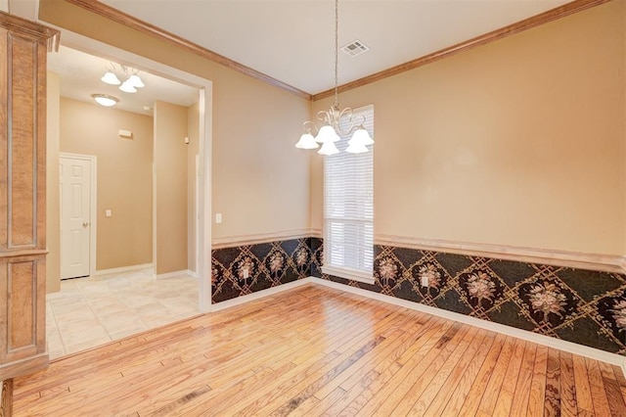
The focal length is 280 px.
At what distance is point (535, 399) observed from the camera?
2.01 metres

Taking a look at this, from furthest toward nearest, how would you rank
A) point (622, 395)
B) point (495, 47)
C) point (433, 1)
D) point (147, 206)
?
1. point (147, 206)
2. point (495, 47)
3. point (433, 1)
4. point (622, 395)

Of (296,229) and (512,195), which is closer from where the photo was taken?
(512,195)

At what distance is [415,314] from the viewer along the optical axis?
3.51 metres

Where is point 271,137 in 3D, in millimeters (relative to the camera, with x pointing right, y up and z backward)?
(-627, 1070, -4262)

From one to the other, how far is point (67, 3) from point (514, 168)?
14.8 feet

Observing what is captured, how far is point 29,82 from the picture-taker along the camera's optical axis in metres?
2.21

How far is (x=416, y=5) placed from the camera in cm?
262

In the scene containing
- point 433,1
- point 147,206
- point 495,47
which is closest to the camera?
point 433,1

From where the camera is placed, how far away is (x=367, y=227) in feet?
13.8

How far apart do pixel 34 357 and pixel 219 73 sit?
11.1 feet

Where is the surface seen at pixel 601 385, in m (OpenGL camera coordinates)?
(2.21, -1.36, -2.17)

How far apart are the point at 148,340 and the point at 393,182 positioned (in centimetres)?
340

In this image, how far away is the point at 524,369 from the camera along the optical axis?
2367mm

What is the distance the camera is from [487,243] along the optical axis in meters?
3.11

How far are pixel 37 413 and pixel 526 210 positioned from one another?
431 centimetres

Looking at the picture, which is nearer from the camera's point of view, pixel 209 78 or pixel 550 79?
pixel 550 79

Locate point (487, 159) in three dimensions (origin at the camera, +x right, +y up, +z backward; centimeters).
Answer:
(192, 54, -310)

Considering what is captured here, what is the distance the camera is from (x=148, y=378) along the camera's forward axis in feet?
7.32

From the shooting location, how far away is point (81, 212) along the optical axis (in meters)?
5.22

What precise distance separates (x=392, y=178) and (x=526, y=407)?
266 centimetres

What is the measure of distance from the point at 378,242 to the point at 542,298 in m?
1.87

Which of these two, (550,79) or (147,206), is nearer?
(550,79)
